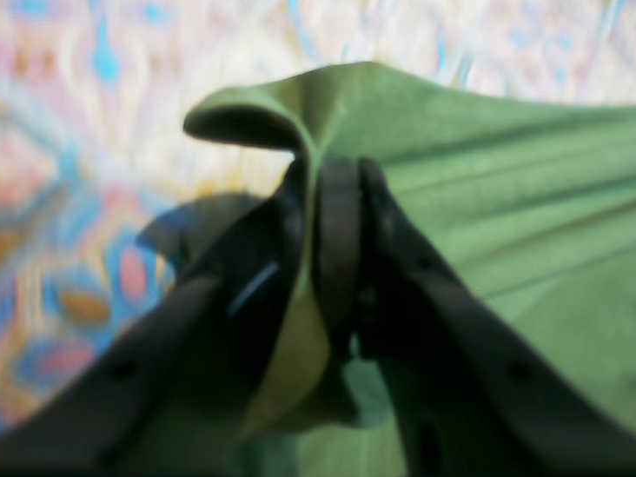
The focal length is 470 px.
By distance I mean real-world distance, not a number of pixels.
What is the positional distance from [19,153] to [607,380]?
247 mm

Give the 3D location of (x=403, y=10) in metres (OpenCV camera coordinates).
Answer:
(0.043, -0.113, 0.228)

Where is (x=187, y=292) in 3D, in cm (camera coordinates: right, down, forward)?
(-2.2, 0.9, 8.1)

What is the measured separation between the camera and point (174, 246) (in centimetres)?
16.4

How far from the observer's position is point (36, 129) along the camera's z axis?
0.156m

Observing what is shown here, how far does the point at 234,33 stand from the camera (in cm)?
19.1

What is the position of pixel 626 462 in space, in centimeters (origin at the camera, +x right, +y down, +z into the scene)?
(3.4, 2.4, 5.1)

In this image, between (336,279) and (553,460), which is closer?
(553,460)

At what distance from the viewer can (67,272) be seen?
151 millimetres

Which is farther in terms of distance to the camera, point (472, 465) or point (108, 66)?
point (108, 66)

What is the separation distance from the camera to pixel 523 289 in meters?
0.196

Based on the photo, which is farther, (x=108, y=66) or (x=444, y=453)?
(x=108, y=66)

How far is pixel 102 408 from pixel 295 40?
0.178 metres

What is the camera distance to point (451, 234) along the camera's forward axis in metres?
0.179

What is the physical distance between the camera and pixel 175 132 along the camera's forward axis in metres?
0.173

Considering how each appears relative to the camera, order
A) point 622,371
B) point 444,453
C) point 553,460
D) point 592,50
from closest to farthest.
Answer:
point 553,460
point 444,453
point 622,371
point 592,50

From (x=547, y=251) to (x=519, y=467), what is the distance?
167 mm

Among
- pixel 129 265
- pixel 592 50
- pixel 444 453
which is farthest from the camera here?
pixel 592 50

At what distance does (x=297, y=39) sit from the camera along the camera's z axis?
20.1 cm

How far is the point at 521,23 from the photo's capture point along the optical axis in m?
0.262

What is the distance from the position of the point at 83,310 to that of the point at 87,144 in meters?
0.055

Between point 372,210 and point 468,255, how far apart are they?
96mm
